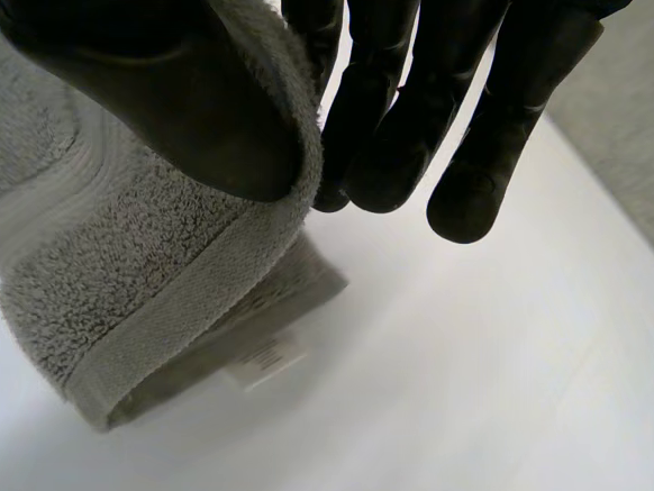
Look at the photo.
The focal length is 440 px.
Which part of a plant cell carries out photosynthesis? The chloroplast
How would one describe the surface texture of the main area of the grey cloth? The cloth has a fuzzy, looped pile texture.
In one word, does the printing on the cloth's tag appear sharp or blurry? Blurry
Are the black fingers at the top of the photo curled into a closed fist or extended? Extended
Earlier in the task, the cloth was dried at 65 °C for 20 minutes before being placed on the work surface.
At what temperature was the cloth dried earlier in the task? 65 °C
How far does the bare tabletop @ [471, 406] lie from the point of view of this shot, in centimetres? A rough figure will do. Roughly 31 cm
